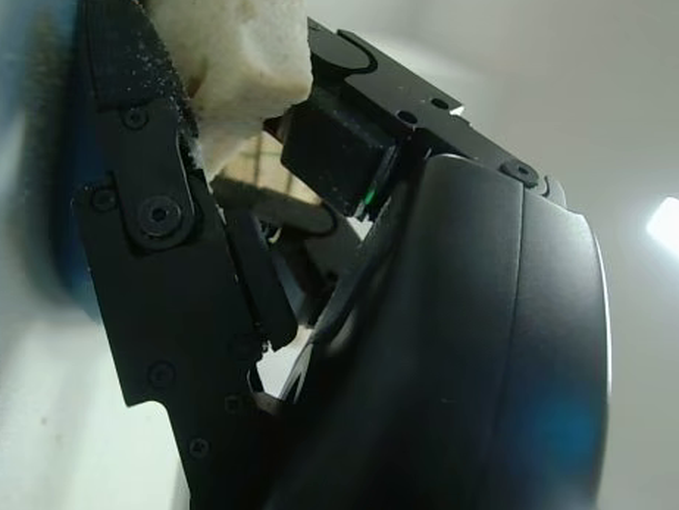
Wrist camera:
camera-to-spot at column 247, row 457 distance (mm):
70
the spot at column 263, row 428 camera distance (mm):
71
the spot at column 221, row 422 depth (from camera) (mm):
71
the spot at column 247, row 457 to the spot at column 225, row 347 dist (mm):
18
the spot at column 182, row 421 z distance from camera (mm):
70
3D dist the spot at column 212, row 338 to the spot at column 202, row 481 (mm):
22
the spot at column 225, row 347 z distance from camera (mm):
73
